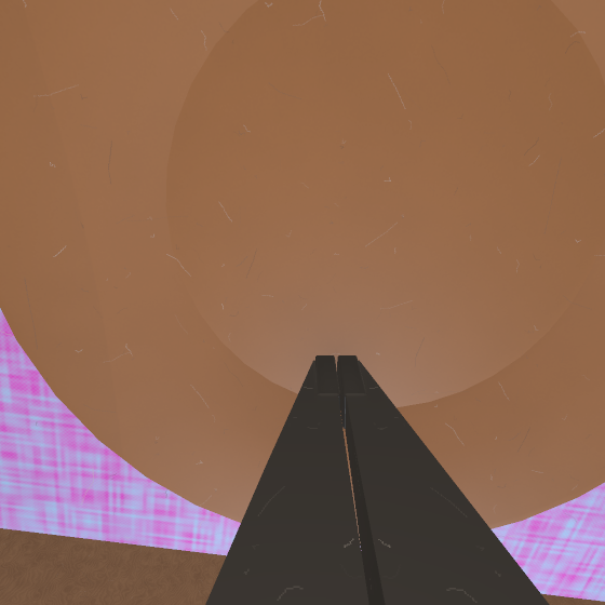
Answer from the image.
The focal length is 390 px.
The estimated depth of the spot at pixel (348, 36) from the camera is 114 millimetres.
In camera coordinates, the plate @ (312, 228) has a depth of 133 millimetres.
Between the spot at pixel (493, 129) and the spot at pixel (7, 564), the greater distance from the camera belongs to the spot at pixel (7, 564).
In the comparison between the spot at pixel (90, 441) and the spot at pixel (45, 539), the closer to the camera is the spot at pixel (90, 441).
